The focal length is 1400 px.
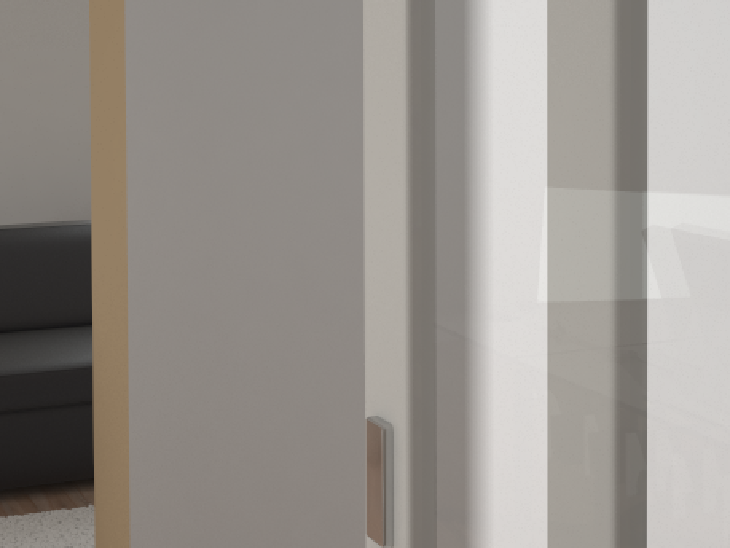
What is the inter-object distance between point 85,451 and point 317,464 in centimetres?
247

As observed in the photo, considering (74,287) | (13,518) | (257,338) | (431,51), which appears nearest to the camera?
(431,51)

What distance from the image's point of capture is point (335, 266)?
2.69 meters

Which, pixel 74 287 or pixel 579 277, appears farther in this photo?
pixel 74 287

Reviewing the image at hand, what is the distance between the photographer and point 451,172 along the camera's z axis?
1666 mm

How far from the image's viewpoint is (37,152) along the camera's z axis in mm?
6387

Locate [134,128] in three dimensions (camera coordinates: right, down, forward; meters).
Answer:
(-0.41, -0.26, 2.47)

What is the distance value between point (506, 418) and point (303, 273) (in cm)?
110

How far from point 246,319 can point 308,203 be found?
24 centimetres

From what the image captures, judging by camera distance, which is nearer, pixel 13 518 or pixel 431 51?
pixel 431 51

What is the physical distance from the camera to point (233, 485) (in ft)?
8.74

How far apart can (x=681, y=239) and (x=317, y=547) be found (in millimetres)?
1612

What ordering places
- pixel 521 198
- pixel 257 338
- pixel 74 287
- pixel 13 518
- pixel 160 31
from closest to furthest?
1. pixel 521 198
2. pixel 160 31
3. pixel 257 338
4. pixel 13 518
5. pixel 74 287

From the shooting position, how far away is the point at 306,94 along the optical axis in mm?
2605

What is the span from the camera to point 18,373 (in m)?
4.85

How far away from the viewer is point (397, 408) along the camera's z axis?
5.92ft

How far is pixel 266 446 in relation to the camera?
2.68 metres

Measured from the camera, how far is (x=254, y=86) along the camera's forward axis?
2557 mm

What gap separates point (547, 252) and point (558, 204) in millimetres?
57

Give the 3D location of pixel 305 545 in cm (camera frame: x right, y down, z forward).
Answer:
(-12, 51, 275)

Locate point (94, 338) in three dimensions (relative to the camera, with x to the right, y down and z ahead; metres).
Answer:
(-0.53, 0.12, 2.75)

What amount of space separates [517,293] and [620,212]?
22 centimetres

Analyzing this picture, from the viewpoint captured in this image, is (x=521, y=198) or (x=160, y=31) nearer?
(x=521, y=198)
